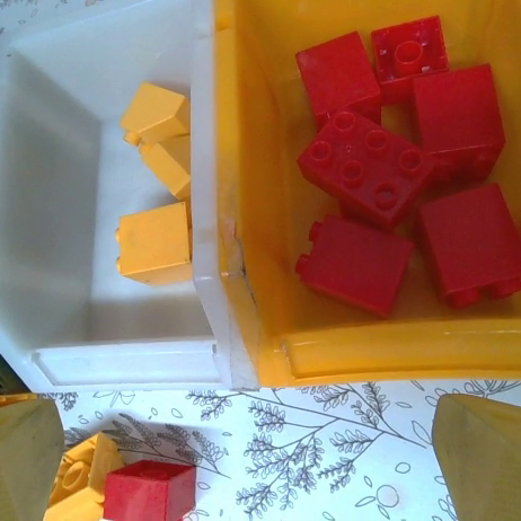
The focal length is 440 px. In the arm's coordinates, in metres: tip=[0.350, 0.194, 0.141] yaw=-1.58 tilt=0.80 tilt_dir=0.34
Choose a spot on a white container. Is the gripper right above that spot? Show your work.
White container: pixel (74, 326)
Spot straight below the gripper: (335, 399)
Gap right in the picture ≈ -0.137 m
Gap up in the picture ≈ 0.040 m
Picture right, in the arm's axes = (cos(yaw), sin(yaw)) = (cos(-1.58), sin(-1.58)) = (-0.009, -1.000)
Picture up, in the arm's axes = (-sin(yaw), cos(yaw)) = (1.000, -0.009)
Move = gap right × picture right + gap up × picture up = -0.137 × (-0.009, -1.000) + 0.040 × (1.000, -0.009) = (0.041, 0.137) m
Target = tip + move = (0.350, 0.194) + (0.041, 0.137) = (0.391, 0.331) m
Distance to move = √(0.041² + 0.137²) = 0.143 m
Lined up (within 0.02 m)? 0.143 ≥ 0.02, so no
